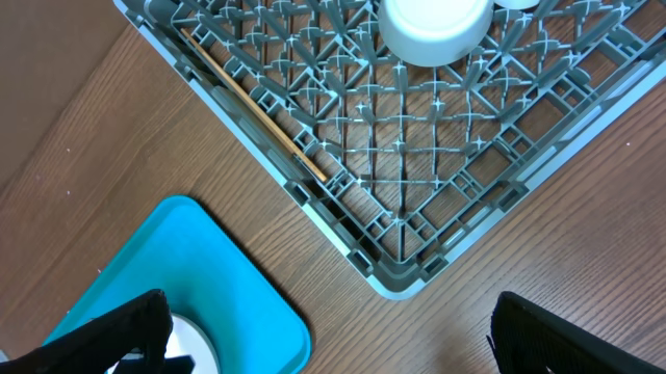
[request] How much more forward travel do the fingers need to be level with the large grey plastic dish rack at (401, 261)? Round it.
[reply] Approximately 10 in.
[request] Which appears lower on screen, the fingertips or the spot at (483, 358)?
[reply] The spot at (483, 358).
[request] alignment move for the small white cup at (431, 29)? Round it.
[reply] 4 in to the right, 3 in up.
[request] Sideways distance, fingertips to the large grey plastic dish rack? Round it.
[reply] 3 in to the right.
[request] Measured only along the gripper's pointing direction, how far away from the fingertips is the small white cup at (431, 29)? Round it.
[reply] Approximately 11 in.
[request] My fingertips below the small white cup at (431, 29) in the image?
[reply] Yes.
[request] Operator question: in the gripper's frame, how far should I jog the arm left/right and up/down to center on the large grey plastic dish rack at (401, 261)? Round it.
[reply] 3 in to the right, 7 in down.
